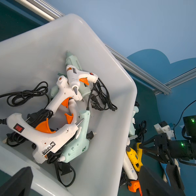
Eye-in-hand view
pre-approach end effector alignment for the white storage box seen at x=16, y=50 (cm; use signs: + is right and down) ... (-12, -8)
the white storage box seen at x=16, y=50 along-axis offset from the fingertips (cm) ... 15
